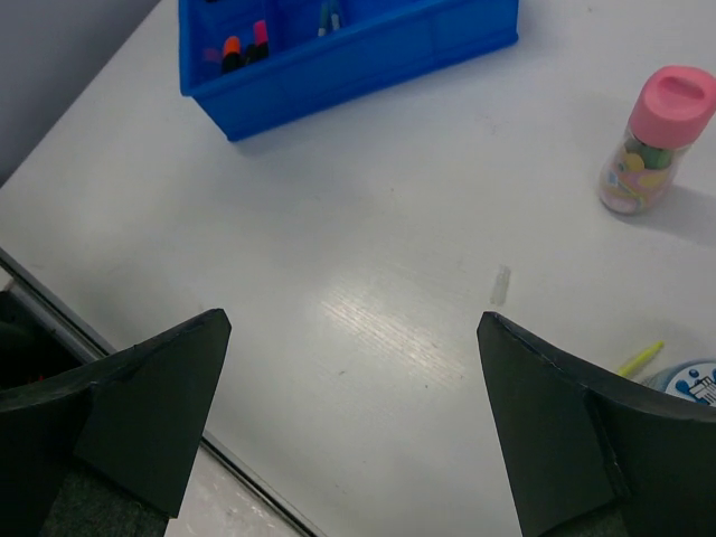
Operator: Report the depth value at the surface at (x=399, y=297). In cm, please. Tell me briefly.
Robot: About 38.5 cm from the camera.
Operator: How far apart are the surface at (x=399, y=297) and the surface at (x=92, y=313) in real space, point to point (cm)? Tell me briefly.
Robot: 33.5 cm or so.
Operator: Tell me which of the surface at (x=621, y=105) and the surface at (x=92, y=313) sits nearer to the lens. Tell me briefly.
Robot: The closer one is the surface at (x=621, y=105).
